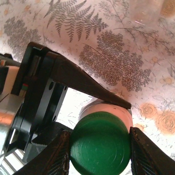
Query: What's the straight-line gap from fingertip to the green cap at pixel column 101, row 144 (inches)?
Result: about 0.4 in
